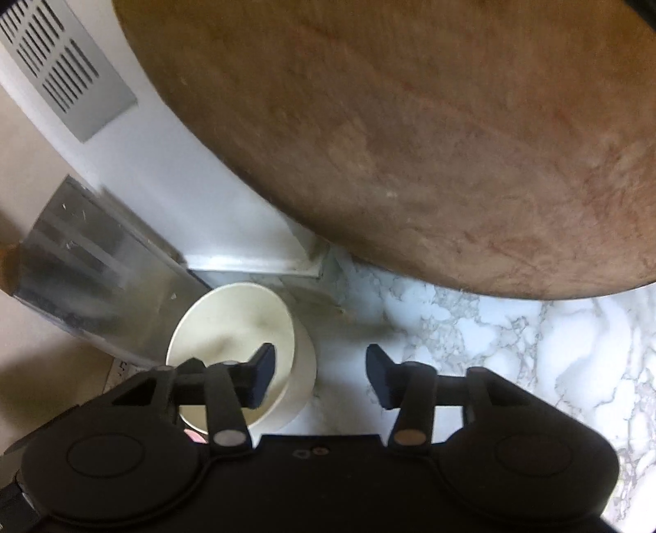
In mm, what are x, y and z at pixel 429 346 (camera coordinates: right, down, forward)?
(79, 49, 210)

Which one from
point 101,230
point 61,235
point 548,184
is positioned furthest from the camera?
point 101,230

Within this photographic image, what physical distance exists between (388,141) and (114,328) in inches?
8.95

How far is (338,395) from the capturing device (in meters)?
0.22

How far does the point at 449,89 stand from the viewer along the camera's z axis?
0.07 m

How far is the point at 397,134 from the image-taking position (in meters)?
0.10

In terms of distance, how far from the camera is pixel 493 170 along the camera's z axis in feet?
0.33

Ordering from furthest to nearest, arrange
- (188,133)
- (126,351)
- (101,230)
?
(126,351)
(101,230)
(188,133)

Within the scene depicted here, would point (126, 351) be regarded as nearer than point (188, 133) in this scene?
No

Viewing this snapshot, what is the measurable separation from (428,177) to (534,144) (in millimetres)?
45

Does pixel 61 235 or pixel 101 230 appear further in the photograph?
pixel 101 230

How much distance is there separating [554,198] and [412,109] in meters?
0.08

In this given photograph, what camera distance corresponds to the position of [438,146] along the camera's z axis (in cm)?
9.6

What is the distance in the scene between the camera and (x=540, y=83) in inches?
2.38

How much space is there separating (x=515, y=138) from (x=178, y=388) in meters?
0.14

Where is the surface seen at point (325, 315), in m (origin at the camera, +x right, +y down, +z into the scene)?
(0.004, 0.030, 0.253)

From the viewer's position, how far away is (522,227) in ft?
0.41

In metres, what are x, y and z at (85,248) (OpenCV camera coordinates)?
(-0.167, -0.022, 0.169)

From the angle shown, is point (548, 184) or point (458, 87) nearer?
point (458, 87)

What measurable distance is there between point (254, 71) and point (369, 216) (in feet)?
0.27

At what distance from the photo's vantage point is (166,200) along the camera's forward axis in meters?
0.19

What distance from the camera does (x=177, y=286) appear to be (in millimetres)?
248

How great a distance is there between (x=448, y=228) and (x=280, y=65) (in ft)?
0.34
